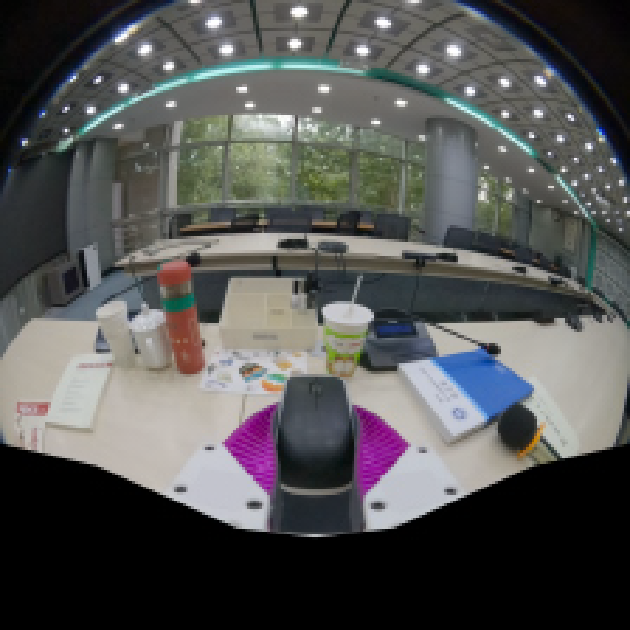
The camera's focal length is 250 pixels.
If the cup were moved slightly leftward in the frame, would it get farther from the blue book in the image?
(1) yes
(2) no
1
Which direction would be a mistaken instruction for sliding from the cup over to the blue book in this image, right or left?
(1) left
(2) right
1
